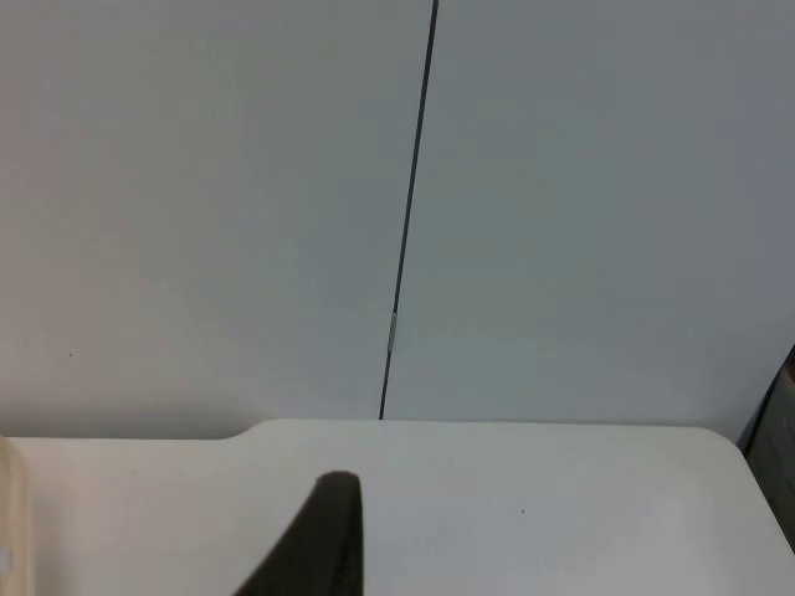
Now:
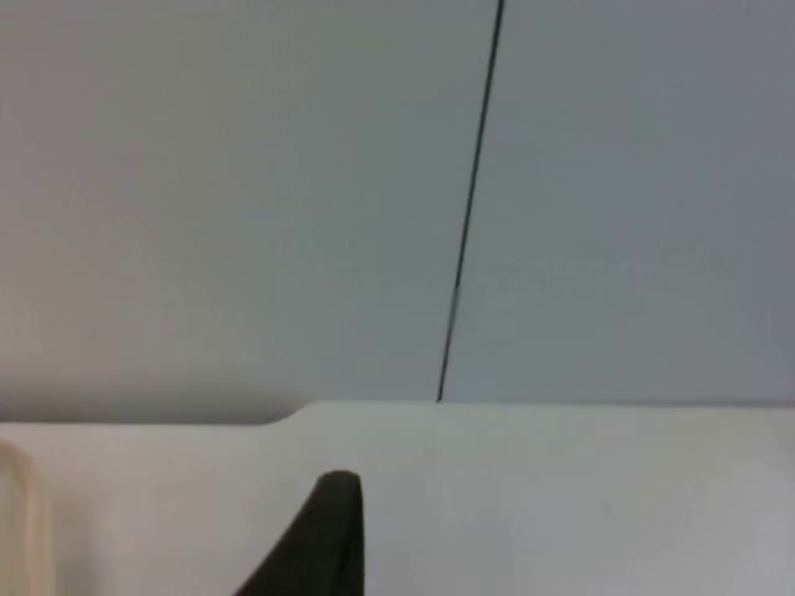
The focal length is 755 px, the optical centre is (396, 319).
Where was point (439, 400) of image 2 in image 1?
[380, 418]
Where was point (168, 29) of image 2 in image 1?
[152, 92]
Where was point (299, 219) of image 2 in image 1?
[258, 252]
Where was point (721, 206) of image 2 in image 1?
[610, 247]
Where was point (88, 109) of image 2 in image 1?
[81, 156]
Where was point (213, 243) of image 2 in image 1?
[182, 273]
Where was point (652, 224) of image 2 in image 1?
[555, 261]
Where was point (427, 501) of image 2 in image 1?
[368, 503]
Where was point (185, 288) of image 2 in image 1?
[156, 312]
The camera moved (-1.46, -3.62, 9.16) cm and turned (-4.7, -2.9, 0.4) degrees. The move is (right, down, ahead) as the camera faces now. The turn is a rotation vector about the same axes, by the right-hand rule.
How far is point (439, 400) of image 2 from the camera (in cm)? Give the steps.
In image 1: (380, 418)
Lens distortion: small
Without the rotation = (380, 418) rotated by (4.7, 2.9, -0.4) degrees = (419, 356)
Disparity in y = 356 - 400 = -44 px
Pixels from centre = 356 - 319 = 37 px
Depth = (focal length × move down - pixels from centre × move ahead) / disparity = (755 × (-3.62) - 37 × 9.16) / (-44) = (-2733.1 - 338.92) / (-44) = -3072.02 / (-44) = 69.8 cm
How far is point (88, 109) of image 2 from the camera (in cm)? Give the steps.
In image 1: (81, 156)
Lens distortion: small
Without the rotation = (81, 156) rotated by (4.7, 2.9, -0.4) degrees = (118, 96)
Disparity in x = 118 - 88 = 30 px
Pixels from centre = 118 - 396 = -278 px
Depth = (focal length × move right - pixels from centre × move ahead) / disparity = (755 × (-1.46) - (-278) × 9.16) / 30 = (-1102.3 - (-2546.48)) / 30 = 1444.18 / 30 = 48.1 cm
